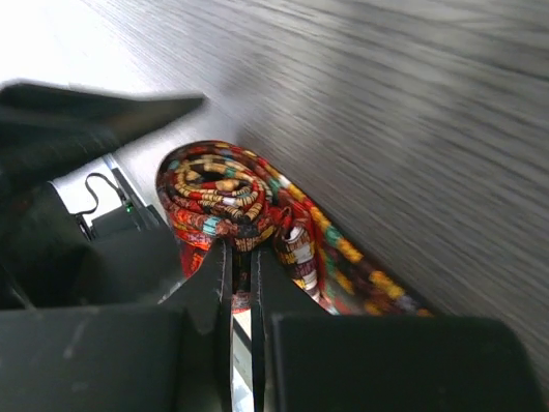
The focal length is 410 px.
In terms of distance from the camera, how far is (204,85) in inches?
6.57

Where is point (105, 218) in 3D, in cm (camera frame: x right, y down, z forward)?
(-22.6, 1.7, 52.9)

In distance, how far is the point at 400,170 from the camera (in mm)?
94

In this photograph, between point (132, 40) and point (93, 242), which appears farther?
point (132, 40)

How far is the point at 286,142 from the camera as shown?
5.20 inches

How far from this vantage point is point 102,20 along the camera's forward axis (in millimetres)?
264

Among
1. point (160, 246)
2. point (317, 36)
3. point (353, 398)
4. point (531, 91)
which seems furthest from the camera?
point (160, 246)

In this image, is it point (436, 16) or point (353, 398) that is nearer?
point (353, 398)

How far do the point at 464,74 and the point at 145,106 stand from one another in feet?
0.37

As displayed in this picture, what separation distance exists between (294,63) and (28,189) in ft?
0.29

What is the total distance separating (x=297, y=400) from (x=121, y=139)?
4.64 inches

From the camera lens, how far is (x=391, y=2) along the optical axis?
7.5 cm

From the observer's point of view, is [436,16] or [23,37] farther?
[23,37]

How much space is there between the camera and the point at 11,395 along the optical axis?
0.03 metres

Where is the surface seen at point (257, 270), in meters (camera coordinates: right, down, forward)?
(-0.005, 0.018, 0.114)

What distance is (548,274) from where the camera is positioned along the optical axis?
7.5 centimetres

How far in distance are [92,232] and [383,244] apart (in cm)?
48.4

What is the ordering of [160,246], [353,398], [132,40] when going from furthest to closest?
[132,40] → [160,246] → [353,398]

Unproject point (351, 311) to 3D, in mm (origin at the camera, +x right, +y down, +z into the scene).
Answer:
(26, 36, 139)

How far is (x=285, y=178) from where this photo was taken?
144 mm

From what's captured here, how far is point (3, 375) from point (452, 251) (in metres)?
0.09

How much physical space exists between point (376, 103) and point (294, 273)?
0.07 meters

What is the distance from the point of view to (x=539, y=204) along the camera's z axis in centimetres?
7.0
